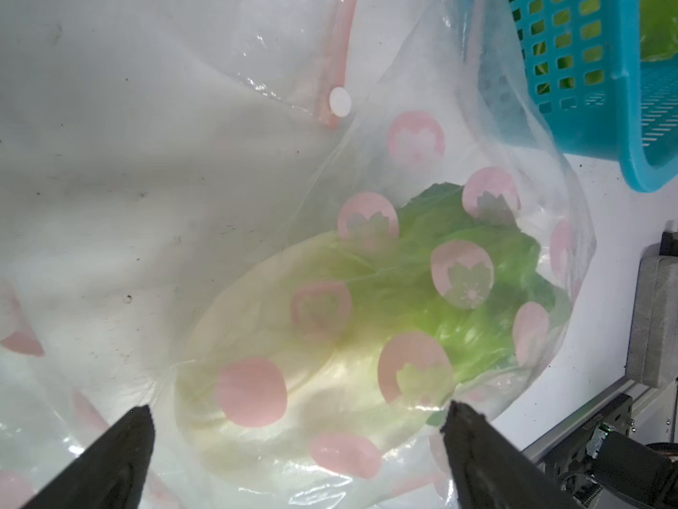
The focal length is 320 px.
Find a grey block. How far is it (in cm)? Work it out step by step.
Position in the image: (658, 319)
Edge pixels: (649, 388), (668, 255)
Span in pixels = sqrt((668 - 649)^2 + (388 - 255)^2) = 134 px
Physical span ≈ 16.9 cm
Distance = focal length * physical span / span in pixels = 320 * 16.9 / 134 = 40.4 cm
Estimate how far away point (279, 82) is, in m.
0.174
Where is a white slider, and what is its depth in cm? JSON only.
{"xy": [340, 102], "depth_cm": 19.0}
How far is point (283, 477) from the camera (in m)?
0.119
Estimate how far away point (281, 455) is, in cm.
11.6
